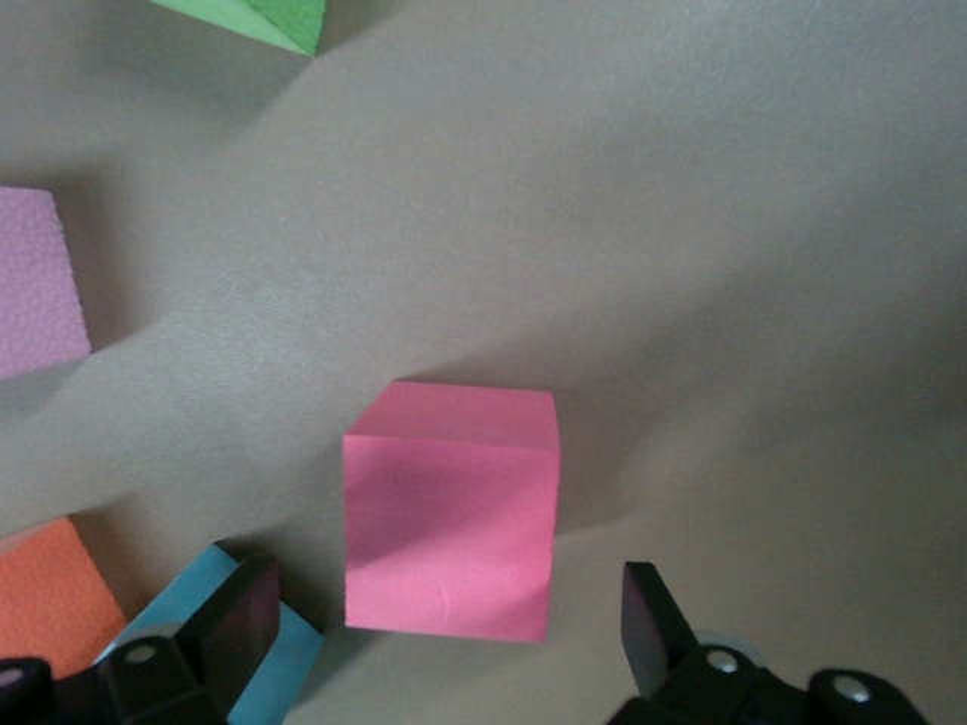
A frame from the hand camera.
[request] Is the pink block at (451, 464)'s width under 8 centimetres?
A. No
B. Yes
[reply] B.
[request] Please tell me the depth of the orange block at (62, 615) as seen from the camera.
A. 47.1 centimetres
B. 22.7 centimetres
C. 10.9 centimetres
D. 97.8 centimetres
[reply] B.
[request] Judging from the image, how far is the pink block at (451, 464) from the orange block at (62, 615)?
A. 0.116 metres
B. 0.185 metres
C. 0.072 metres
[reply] B.
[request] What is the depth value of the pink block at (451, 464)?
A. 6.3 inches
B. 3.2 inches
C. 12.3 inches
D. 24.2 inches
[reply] A.
